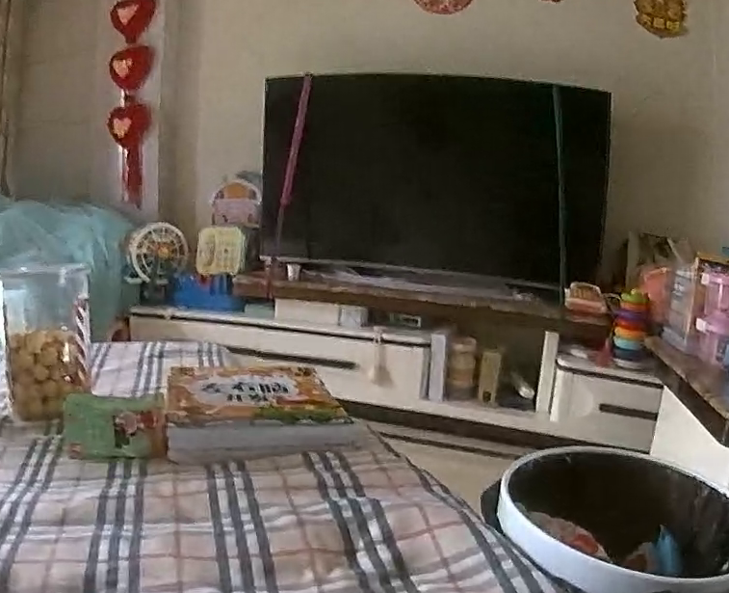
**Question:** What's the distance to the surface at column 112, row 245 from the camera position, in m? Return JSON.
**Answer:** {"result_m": 2.10}

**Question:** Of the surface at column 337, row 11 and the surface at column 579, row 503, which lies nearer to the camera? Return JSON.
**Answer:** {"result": "surface at column 579, row 503"}

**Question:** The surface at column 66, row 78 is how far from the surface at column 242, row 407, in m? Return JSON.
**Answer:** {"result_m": 2.60}

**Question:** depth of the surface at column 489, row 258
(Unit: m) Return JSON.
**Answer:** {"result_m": 1.90}

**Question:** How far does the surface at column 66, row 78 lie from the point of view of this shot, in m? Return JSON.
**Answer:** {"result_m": 2.45}

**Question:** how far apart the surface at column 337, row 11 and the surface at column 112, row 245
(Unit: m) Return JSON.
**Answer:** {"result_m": 1.25}

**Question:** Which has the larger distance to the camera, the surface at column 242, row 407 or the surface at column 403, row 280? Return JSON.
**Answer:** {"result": "surface at column 403, row 280"}

